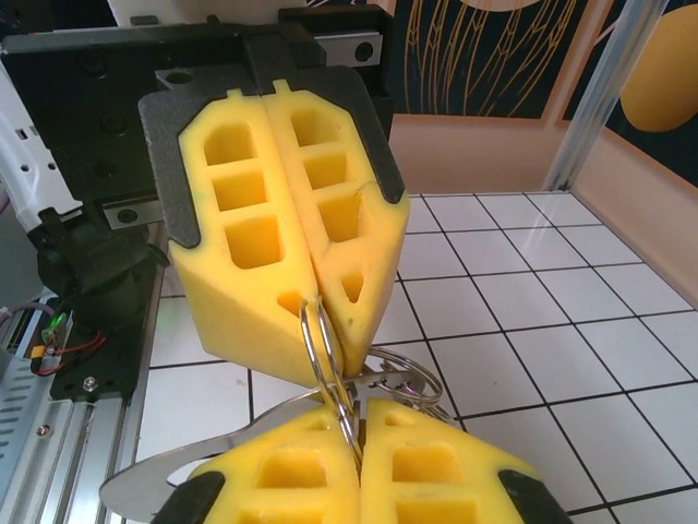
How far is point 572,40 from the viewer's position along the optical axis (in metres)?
0.695

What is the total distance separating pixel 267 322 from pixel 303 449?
0.023 meters

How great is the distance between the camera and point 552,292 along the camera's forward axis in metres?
0.585

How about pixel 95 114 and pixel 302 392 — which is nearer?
pixel 95 114

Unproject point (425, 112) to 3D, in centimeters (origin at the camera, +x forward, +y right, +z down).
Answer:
(72.4, 13.0, -25.9)

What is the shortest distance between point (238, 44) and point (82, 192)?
0.061 meters

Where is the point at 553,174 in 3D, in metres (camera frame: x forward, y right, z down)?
(0.860, 0.411, -0.185)

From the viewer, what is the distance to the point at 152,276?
51.9 centimetres

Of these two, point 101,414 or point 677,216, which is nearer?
point 101,414

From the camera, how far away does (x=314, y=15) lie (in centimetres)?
12.3

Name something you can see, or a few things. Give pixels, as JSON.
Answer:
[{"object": "keyring", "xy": [319, 352]}]

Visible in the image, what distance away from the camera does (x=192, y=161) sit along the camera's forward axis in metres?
0.087

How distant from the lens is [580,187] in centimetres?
84.0

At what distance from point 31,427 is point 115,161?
0.374 m

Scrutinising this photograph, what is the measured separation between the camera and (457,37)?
2.157 feet

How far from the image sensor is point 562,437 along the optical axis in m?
0.421

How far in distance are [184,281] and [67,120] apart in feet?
0.189

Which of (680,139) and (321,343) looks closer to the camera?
(321,343)
